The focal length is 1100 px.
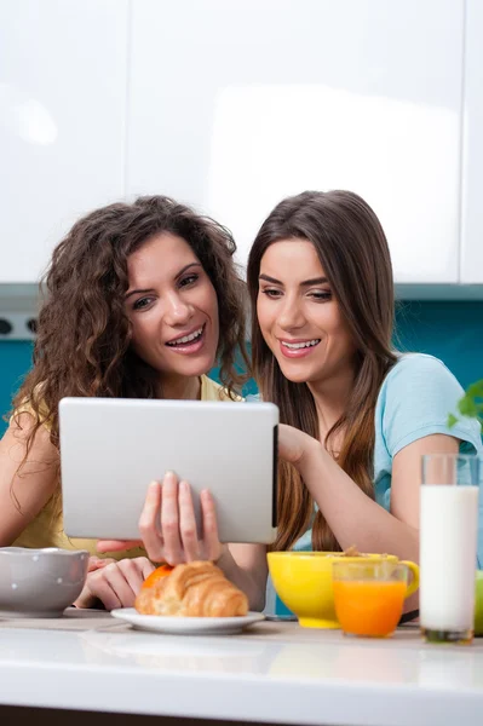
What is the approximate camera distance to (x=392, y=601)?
1080mm

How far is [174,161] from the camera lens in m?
2.53

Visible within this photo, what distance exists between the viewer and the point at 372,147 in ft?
8.05

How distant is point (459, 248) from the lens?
7.91 ft

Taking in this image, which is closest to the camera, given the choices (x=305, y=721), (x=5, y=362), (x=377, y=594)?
(x=305, y=721)

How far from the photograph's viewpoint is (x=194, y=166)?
2516 mm

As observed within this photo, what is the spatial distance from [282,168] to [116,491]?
144cm

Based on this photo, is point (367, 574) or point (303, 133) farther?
point (303, 133)

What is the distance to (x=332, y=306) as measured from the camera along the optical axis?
5.63 feet

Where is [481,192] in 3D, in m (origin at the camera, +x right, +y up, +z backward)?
(0.52, 0.37, -2.40)

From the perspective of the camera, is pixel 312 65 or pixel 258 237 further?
pixel 312 65

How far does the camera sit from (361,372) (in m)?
1.75

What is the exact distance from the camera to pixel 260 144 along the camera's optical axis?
2500 mm

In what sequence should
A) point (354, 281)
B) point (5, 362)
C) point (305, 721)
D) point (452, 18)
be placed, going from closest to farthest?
point (305, 721) → point (354, 281) → point (452, 18) → point (5, 362)

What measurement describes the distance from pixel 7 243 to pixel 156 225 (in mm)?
770

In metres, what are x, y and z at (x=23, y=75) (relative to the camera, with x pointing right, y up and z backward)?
(-0.52, 0.68, -2.60)

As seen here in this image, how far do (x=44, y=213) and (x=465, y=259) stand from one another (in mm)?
980

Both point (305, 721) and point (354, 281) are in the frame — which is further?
point (354, 281)

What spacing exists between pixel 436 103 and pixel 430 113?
0.02 m

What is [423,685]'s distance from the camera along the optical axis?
2.59 ft

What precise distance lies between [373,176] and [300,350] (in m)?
0.84

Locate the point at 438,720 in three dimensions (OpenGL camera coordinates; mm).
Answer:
(139, -252, -774)

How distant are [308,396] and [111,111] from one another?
3.41ft
